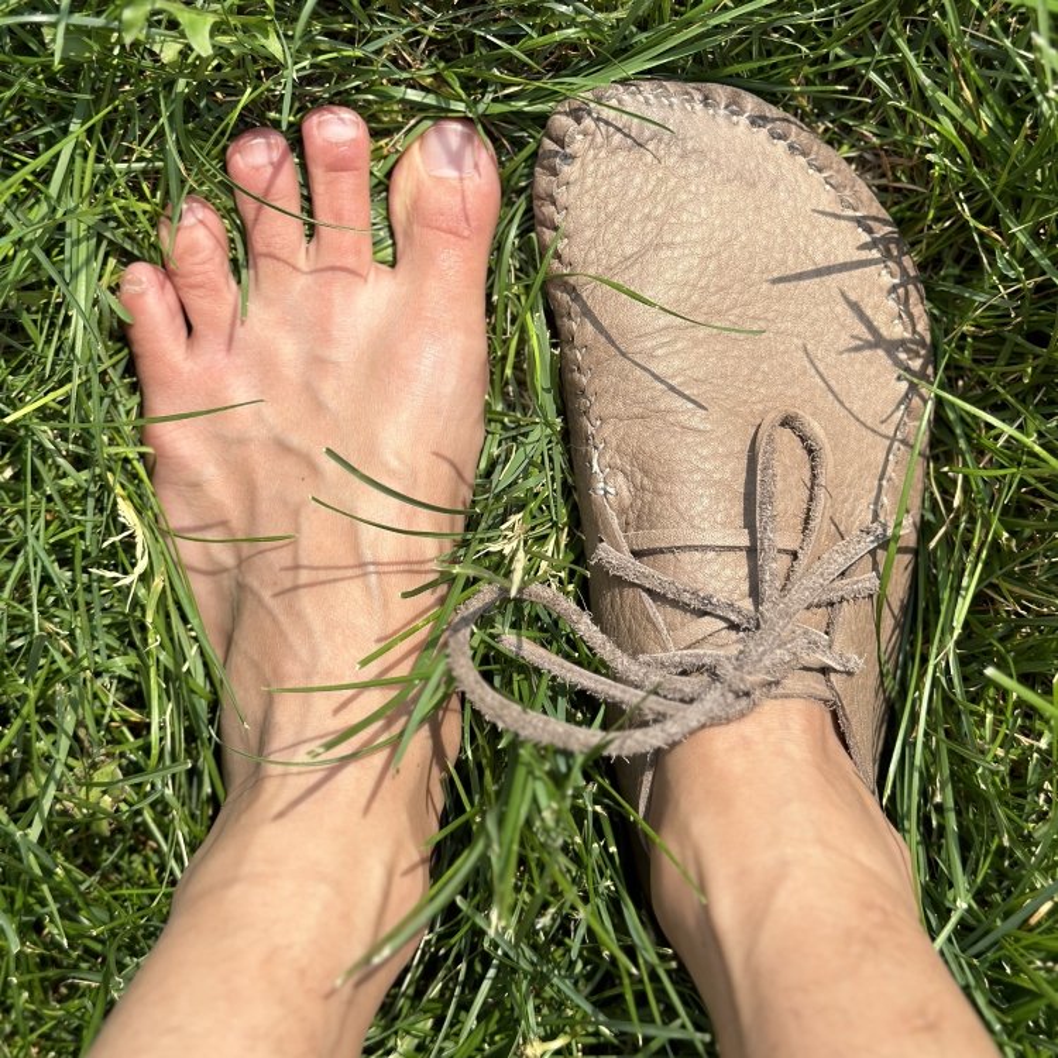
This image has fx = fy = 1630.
> Is distance camera to the leather upper located at (698, 387) smaller than 250 mm?
no
> Is distance camera to the lace bow located at (686, 675) smaller than 170 mm?
no
> Is distance camera to the point at (395, 611) smaller than 1000 mm?
yes
> Is distance camera to the point at (700, 33) smaller than 310 mm?
no
> Is distance camera to the point at (261, 126) smaller than 200 mm?
no
> Is distance camera to the point at (800, 591) smaller than 1000 mm?
yes
> What's the spatial distance between the leather upper located at (698, 387) and the lace bow located at (686, 675), in millimetres?
About 75 mm, straight-line.
